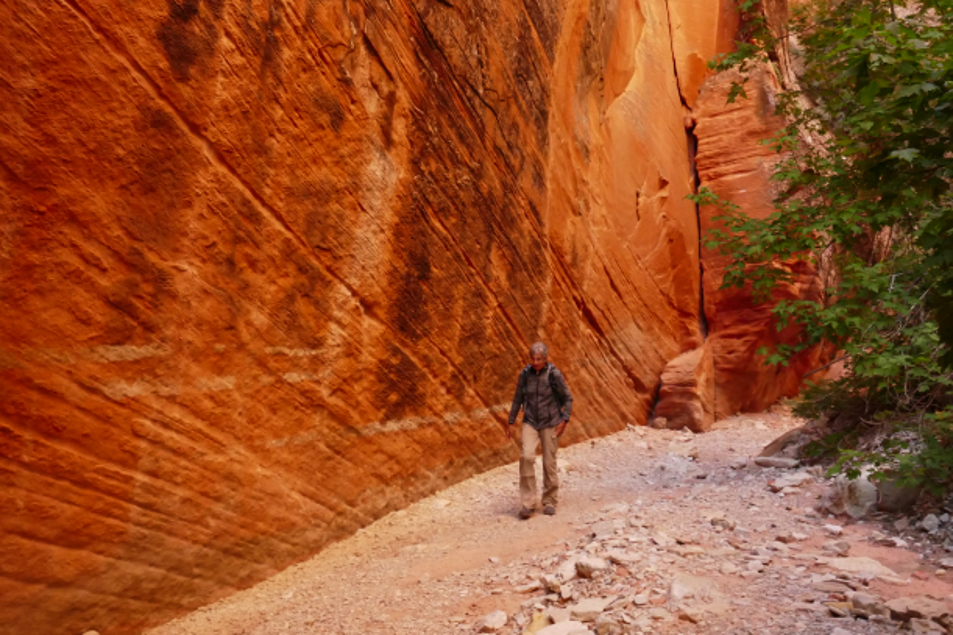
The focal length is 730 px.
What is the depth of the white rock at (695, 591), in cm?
465.8
